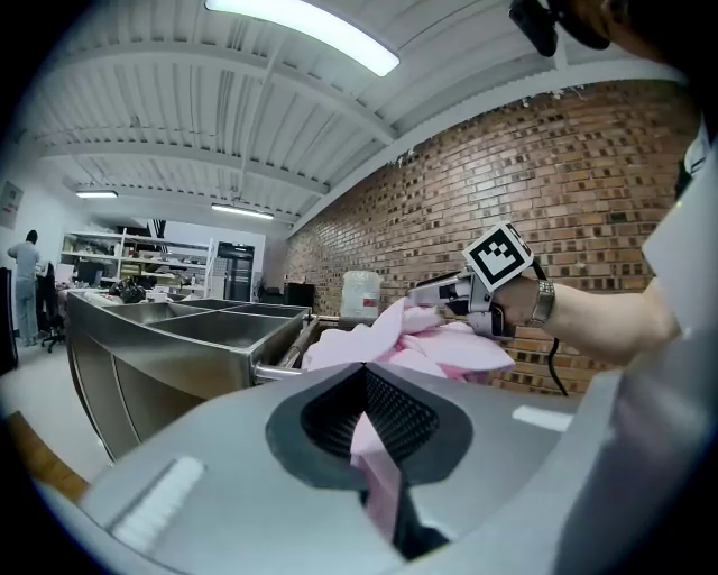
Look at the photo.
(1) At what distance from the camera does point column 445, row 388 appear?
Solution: approx. 69 millimeters
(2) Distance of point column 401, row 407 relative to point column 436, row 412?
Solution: approx. 24 millimeters
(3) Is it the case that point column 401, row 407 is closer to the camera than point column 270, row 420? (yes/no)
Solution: no
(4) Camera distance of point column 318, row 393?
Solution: approx. 68 millimeters
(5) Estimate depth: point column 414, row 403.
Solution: approx. 62 millimeters
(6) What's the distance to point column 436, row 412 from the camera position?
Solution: approx. 51 millimeters
